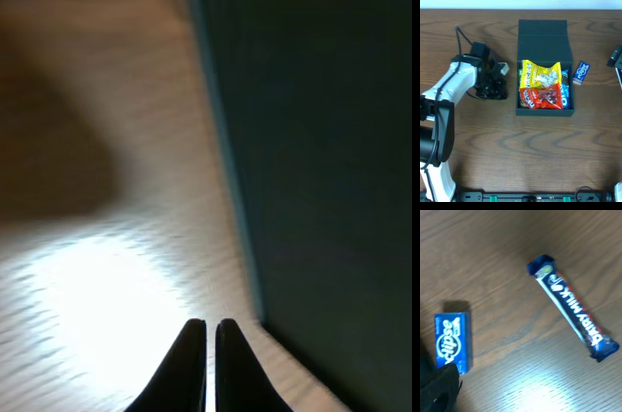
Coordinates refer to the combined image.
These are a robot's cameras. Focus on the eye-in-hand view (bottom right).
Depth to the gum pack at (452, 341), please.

9.3 inches.

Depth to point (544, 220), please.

9.3 inches.

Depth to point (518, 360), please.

9.7 inches.

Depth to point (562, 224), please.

9.2 inches.

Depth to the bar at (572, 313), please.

8.1 inches.

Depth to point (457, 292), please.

10.2 inches.

